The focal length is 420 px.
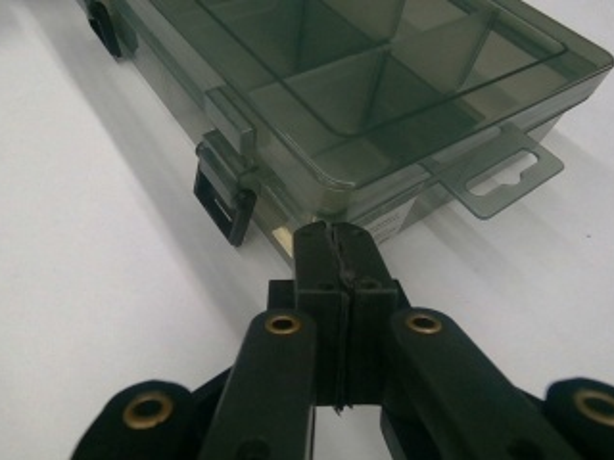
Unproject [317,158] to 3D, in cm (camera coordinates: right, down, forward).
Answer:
(0.3, -1.9, 10.8)

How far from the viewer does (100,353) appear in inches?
4.69

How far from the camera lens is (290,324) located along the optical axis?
71 millimetres

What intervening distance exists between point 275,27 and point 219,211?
0.083 meters

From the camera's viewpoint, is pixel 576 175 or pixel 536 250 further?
pixel 576 175

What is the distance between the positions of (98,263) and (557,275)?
161 millimetres

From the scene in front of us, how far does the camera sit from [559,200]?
17.6 cm

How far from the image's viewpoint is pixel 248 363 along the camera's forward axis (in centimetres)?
6.1

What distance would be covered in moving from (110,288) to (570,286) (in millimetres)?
159

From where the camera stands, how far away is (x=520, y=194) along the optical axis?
12.7 centimetres

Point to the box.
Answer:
(367, 87)

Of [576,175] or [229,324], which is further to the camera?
[576,175]

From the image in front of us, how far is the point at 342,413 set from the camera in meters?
0.118

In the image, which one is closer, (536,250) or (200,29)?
(200,29)

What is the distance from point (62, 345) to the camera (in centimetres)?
11.9

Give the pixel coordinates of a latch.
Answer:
[223,202]

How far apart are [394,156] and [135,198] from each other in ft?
0.312

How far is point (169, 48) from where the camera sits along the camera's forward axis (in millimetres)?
140

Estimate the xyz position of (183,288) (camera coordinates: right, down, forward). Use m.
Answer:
(-0.040, 0.019, 0.134)
